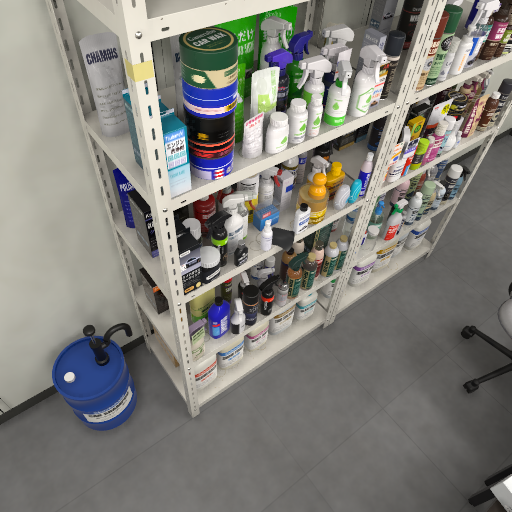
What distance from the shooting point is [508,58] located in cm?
164.9

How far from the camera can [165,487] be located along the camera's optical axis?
6.153 feet

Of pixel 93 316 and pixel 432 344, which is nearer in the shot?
pixel 93 316

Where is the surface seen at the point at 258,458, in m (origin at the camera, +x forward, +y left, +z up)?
(1.969, -0.011, -0.908)

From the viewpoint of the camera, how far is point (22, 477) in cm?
187.3

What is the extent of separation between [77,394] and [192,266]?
2.858 feet

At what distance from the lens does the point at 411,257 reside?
8.687ft

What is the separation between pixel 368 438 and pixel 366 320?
0.649 m

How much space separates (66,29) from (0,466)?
1795mm

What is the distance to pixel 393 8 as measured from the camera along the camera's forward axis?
1543mm

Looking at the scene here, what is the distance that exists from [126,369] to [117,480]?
47.5 centimetres

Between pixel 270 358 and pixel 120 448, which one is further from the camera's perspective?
pixel 270 358

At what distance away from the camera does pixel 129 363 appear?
222.9cm

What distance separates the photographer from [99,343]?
1.727m

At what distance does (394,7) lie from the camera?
1.543 m

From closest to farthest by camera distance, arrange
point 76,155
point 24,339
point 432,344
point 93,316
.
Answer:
point 76,155, point 24,339, point 93,316, point 432,344

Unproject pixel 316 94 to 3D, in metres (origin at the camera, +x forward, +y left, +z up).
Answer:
(1.154, -0.159, 0.424)

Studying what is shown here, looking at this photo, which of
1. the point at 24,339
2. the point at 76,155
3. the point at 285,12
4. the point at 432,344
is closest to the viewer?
the point at 285,12

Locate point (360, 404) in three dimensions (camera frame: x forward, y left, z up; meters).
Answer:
(2.151, -0.512, -0.728)

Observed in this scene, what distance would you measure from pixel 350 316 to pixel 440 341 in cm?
49.8

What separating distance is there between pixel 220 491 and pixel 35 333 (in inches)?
40.04

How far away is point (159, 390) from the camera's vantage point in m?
2.146

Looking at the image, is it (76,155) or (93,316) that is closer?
(76,155)
